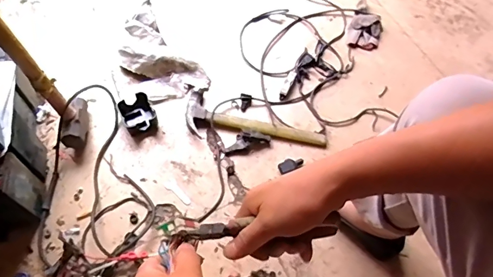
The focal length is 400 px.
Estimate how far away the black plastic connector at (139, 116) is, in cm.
90.8
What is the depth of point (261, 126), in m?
0.89
